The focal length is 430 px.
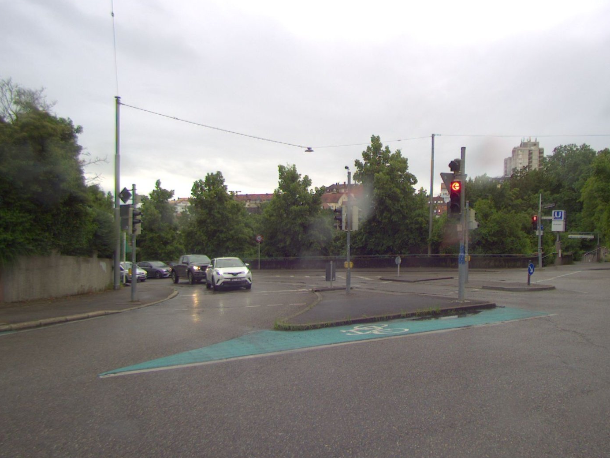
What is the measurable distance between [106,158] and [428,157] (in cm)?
2207

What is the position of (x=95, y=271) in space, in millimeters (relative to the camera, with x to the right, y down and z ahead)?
(-9101, 1789, 19337)

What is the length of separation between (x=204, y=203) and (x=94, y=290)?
2745cm

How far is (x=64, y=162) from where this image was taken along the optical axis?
14.7 m

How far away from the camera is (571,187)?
76.3 metres

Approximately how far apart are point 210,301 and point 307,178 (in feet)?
92.6

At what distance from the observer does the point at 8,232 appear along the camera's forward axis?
13.7 m

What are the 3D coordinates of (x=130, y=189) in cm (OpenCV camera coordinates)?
(-601, -132, 1534)

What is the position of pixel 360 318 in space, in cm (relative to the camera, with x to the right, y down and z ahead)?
(117, 179, 897)

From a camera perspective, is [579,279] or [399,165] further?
[399,165]

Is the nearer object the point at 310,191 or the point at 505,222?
the point at 505,222

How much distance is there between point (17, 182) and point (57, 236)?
9.87 feet

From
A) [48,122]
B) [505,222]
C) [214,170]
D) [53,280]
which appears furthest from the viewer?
[214,170]

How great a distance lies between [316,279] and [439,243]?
13155 mm

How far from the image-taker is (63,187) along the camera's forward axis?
15073 millimetres

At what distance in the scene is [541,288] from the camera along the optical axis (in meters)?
14.1

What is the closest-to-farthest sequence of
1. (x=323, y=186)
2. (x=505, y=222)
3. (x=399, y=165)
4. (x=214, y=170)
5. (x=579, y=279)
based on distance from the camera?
1. (x=579, y=279)
2. (x=505, y=222)
3. (x=399, y=165)
4. (x=323, y=186)
5. (x=214, y=170)

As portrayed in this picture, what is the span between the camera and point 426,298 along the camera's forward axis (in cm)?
1146

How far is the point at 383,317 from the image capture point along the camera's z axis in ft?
30.2

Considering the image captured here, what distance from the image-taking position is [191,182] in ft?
147

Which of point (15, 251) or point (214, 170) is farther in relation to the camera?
point (214, 170)

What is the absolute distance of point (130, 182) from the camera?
1532cm

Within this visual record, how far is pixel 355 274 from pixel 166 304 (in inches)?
534
